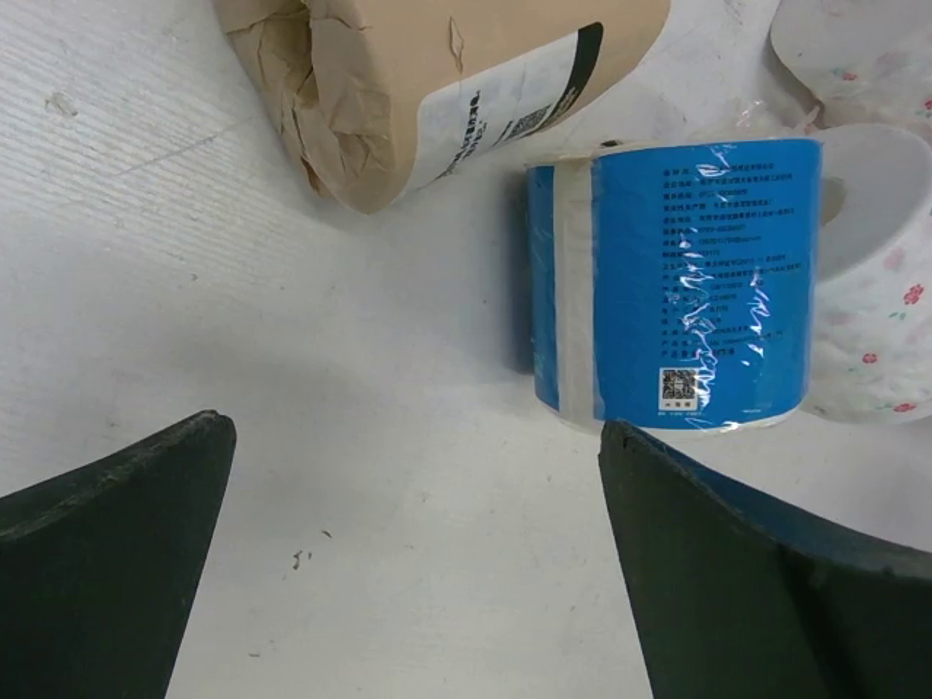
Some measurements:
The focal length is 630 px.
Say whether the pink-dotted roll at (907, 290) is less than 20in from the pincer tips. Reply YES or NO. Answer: YES
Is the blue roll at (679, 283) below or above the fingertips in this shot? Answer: above
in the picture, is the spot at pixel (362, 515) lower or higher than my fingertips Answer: lower
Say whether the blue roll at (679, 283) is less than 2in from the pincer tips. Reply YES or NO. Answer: NO
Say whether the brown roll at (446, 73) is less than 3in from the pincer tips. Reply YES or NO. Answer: NO
